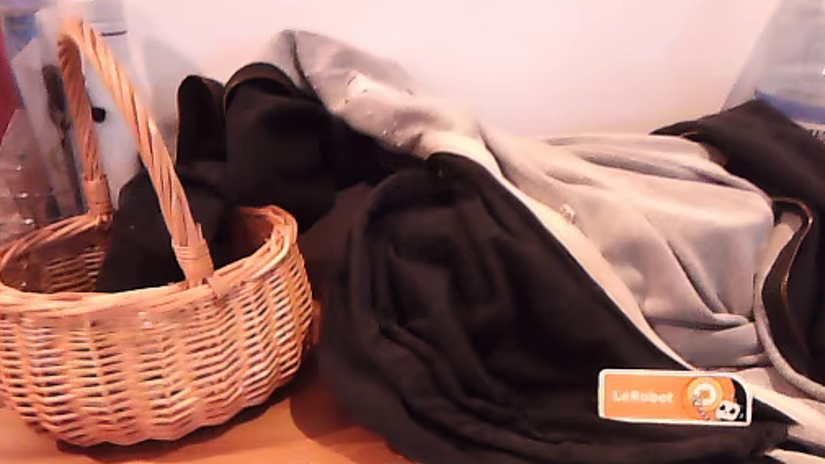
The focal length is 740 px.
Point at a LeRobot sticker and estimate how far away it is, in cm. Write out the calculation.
Pixel: (634, 396)
Opposite edges: (598, 394), (750, 400)
Span in the image = sqrt((750 - 598)**2 + (400 - 394)**2) = 152 px
Real span ~ 10.2 cm
Depth = focal length * real span / span in the image = 740 * 10.2 / 152 = 49.7 cm
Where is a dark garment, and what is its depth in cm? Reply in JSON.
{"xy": [471, 335], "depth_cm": 49.6}
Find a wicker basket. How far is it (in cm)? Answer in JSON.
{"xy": [165, 360], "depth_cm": 45.8}
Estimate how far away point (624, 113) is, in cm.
72.2
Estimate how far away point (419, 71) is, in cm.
69.4
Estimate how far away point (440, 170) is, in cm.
53.9
